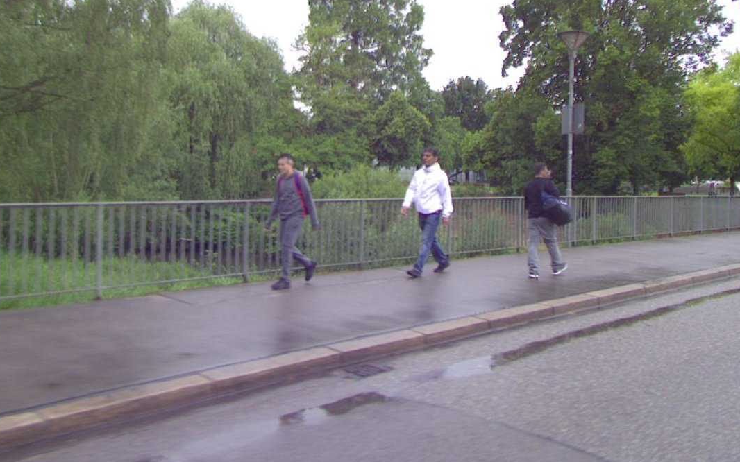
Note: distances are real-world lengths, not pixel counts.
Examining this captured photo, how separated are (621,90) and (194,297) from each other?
3508 centimetres

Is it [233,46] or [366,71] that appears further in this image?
[366,71]

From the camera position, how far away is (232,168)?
191 ft

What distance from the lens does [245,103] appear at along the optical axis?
202 ft

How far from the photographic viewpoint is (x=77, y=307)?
2200cm

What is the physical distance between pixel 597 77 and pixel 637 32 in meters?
3.57

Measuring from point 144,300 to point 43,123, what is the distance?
673 centimetres

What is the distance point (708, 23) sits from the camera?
168 feet

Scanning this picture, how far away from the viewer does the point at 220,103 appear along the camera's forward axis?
59.3 m

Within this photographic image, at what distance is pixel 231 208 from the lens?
27.4 feet

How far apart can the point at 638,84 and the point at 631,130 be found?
9.18ft

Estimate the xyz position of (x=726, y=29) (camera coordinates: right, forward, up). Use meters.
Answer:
(25.33, 50.44, 13.93)

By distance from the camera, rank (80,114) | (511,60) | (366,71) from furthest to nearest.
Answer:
1. (366,71)
2. (511,60)
3. (80,114)

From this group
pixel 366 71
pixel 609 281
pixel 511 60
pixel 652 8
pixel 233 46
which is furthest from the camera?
pixel 366 71

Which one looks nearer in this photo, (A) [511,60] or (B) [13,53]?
(B) [13,53]

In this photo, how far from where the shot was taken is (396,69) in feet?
252

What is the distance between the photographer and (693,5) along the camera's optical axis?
151ft

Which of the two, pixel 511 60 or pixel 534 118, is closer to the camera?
pixel 511 60

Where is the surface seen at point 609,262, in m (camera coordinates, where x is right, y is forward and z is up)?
(3.92, 11.78, -0.48)

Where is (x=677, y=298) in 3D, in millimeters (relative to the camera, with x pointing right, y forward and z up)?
(3853, 9134, -801)

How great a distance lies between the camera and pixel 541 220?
33.0ft

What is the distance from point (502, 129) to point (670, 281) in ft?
147

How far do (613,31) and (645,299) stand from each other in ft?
131
